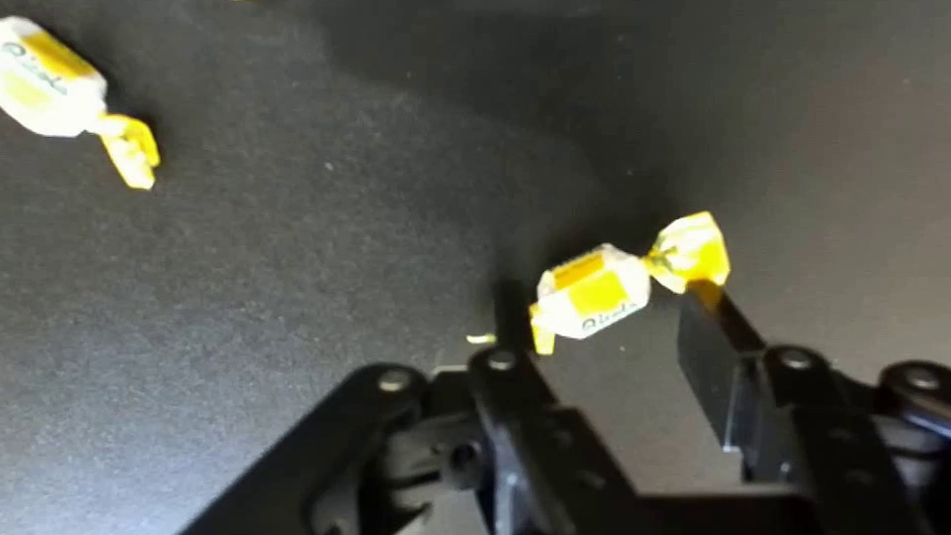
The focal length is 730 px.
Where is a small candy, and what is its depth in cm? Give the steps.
Pixel: (591, 291)
Endpoints: (609, 244), (636, 311)
Apparent size = √((636 - 609)² + (311 - 244)²) = 72 px
Real size ≈ 1.7 cm
Distance from the camera = focal length × real size / apparent size = 730 × 1.7 / 72 = 17.2 cm
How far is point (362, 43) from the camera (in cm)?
15.6
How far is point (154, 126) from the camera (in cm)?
16.3
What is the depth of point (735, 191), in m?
0.17
